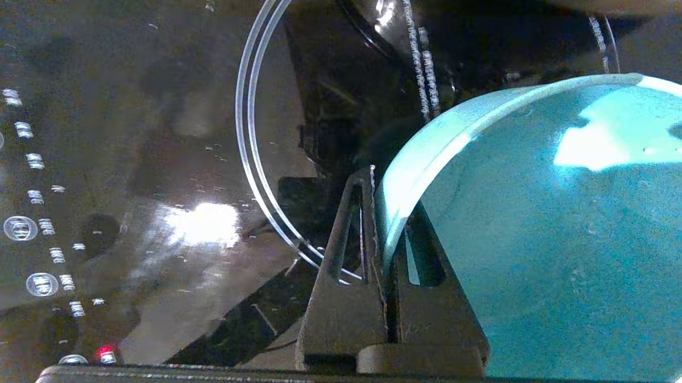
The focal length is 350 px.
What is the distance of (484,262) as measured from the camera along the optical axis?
178 millimetres

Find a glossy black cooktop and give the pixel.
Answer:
(134, 212)

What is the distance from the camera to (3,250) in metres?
0.171

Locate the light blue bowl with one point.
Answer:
[538,228]
